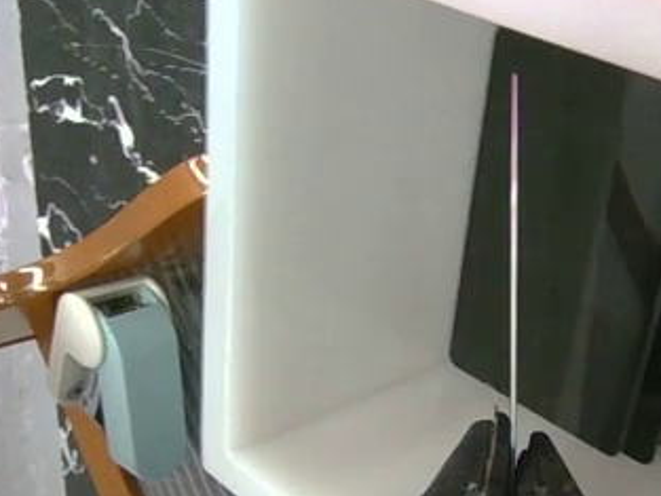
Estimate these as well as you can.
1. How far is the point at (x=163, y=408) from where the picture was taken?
12.9 inches.
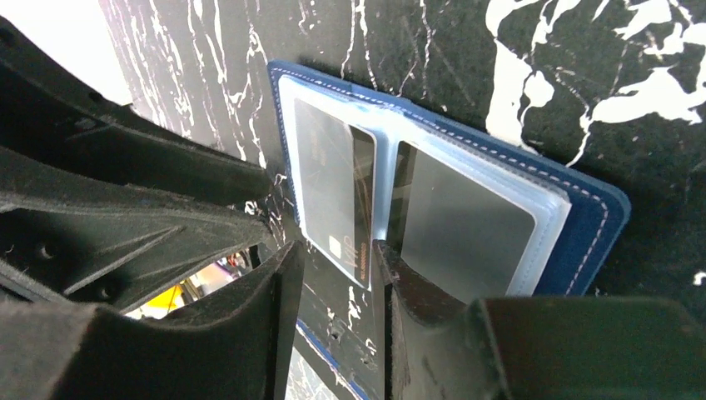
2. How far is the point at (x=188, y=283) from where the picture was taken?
31.7 inches.
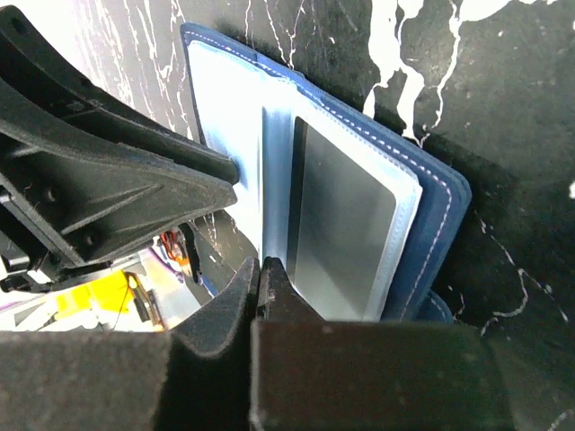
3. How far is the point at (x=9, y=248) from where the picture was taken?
6.5 inches.
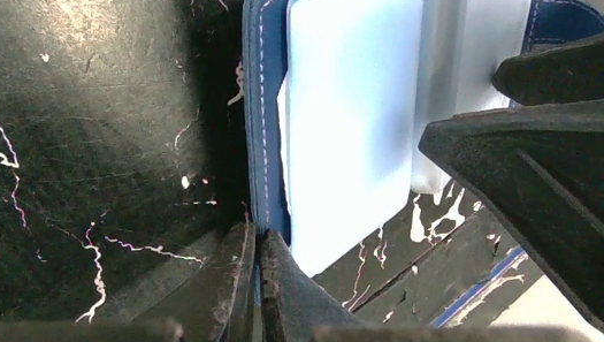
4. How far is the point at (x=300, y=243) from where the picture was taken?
6.1 inches.
